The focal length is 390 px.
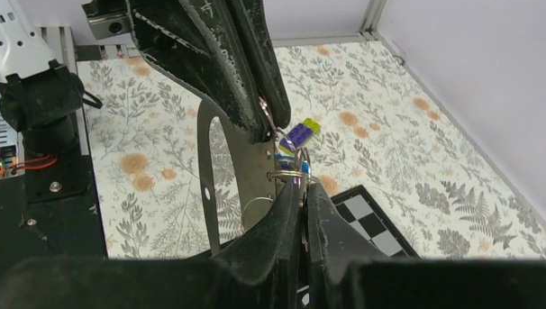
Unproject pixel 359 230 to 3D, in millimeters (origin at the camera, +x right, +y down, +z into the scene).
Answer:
(130, 112, 575)

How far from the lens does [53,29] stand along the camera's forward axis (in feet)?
2.554

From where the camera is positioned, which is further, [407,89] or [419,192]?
[407,89]

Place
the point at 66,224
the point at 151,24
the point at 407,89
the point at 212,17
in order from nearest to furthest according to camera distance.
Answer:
1. the point at 212,17
2. the point at 151,24
3. the point at 66,224
4. the point at 407,89

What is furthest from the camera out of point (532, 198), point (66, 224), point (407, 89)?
point (407, 89)

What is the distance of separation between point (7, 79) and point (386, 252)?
0.532 metres

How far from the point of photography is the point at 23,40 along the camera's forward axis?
47.0cm

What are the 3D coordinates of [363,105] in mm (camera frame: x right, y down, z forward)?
(191, -102, 802)

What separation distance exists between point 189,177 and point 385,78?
0.519 metres

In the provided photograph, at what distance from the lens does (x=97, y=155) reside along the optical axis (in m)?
0.610

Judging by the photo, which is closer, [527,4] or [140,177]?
[140,177]

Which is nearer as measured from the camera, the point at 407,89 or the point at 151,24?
the point at 151,24

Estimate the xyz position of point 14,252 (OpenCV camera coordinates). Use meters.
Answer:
(-0.308, 0.117, 0.494)

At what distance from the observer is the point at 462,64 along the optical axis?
2.650 ft

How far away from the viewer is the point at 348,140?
0.726 meters

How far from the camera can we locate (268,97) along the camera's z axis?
0.514ft

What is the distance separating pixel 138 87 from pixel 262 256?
697 mm

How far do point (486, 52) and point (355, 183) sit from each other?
1.301ft

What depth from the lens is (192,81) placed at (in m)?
0.179

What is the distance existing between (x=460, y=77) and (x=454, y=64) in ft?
0.109

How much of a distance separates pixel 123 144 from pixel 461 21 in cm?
70.7

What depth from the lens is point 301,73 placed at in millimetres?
837

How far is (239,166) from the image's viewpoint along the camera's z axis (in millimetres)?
184
